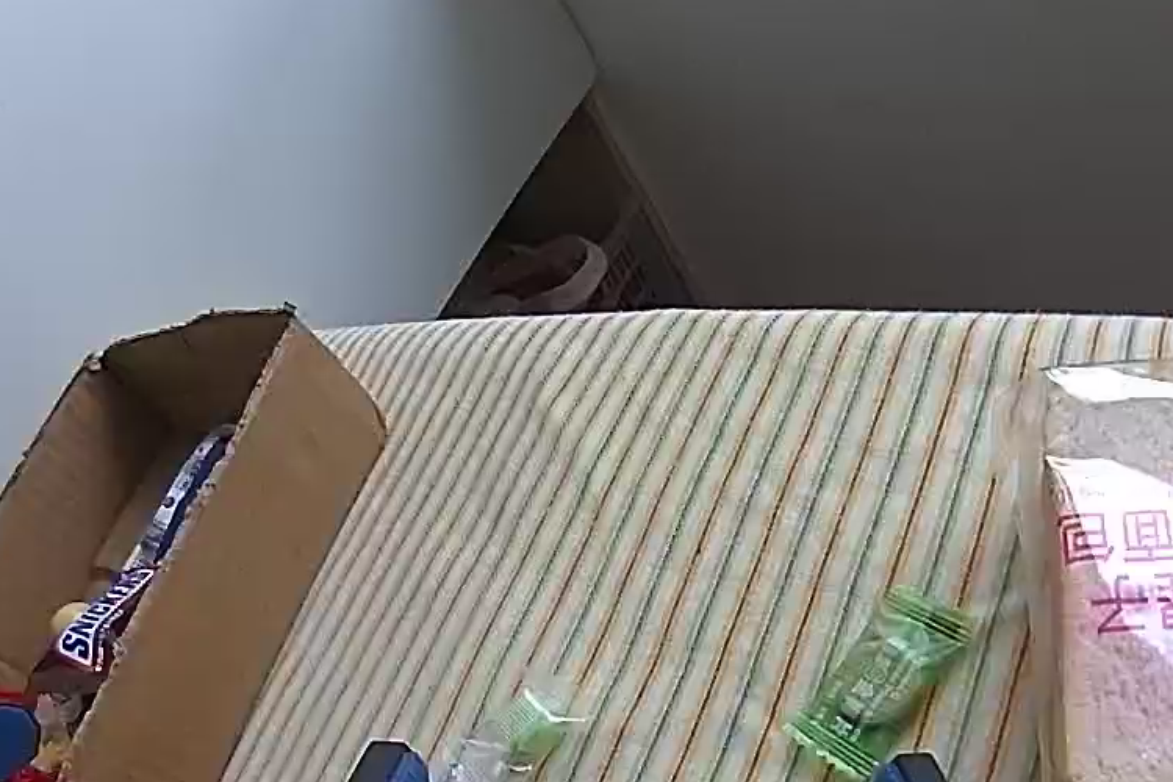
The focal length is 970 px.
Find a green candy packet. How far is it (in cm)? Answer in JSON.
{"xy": [909, 645], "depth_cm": 22.0}
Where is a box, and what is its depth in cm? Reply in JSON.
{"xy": [205, 638], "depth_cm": 28.5}
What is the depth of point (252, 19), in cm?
47.9
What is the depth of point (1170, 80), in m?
0.54
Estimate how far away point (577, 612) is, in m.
0.27
